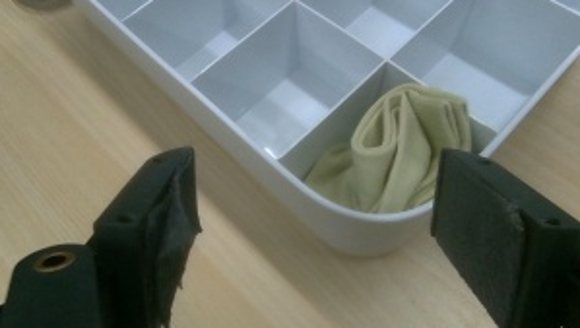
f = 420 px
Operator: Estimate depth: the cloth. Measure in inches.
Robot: 6.6 inches.
